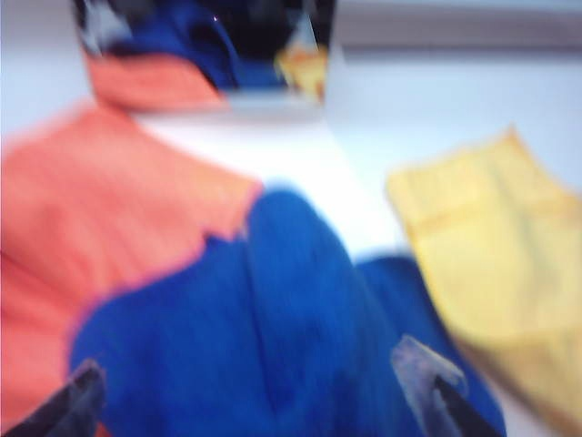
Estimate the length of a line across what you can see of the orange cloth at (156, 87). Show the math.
Physical size: about 4.4 cm
Edge pixels: (156, 54), (156, 109)
Size in the image = 109 - 54 = 55 px
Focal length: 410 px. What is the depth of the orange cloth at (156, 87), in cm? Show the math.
Distance = focal length * physical size / size in the image = 410 * 4.4 / 55 = 32.8 cm
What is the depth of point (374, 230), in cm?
32.5
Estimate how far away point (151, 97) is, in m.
0.344
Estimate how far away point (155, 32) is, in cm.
31.6
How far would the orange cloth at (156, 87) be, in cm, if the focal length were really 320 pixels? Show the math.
Distance = focal length * physical size / size in the image = 320 * 4.4 / 55 = 25.6 cm
